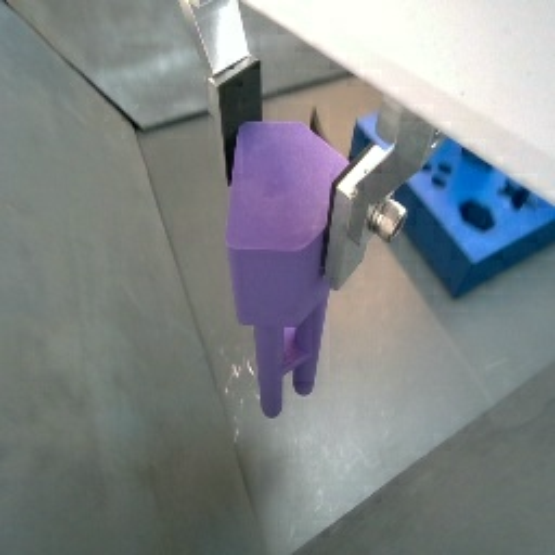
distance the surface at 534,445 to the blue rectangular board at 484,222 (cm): 21.5
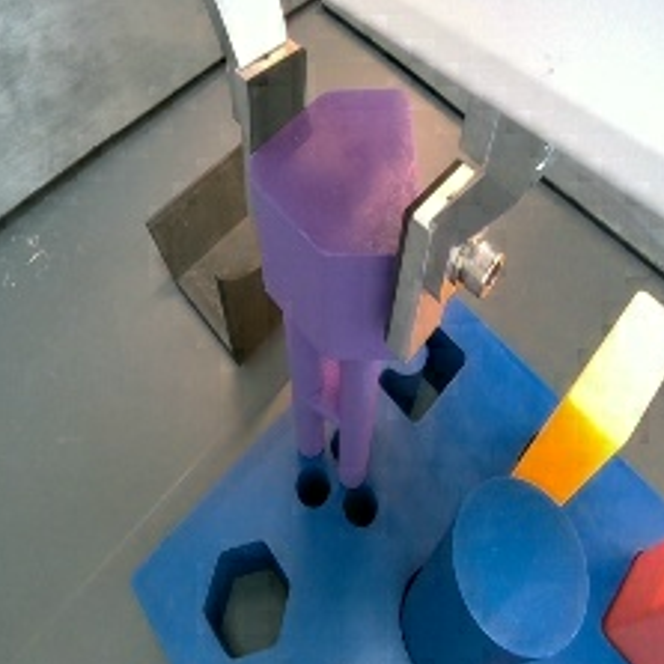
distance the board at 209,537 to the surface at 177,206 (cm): 20.4
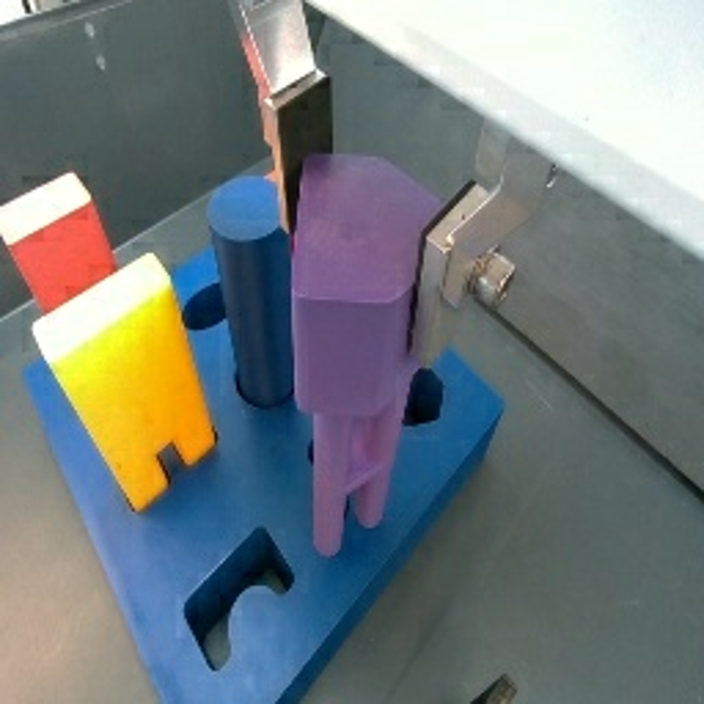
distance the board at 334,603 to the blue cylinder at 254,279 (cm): 13.0
